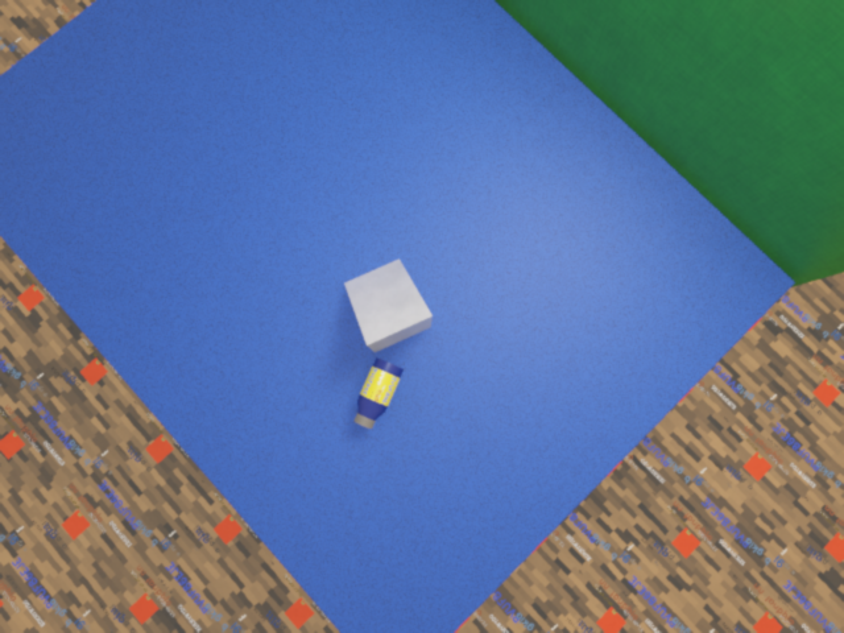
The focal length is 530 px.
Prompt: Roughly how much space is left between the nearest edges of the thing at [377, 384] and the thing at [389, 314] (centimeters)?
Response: 1.1

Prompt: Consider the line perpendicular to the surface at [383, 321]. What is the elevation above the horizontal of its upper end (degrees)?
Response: 45

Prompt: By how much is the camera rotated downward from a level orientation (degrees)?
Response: 82

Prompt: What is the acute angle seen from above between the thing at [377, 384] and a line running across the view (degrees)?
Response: 67

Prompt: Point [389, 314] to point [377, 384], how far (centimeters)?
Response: 10.9

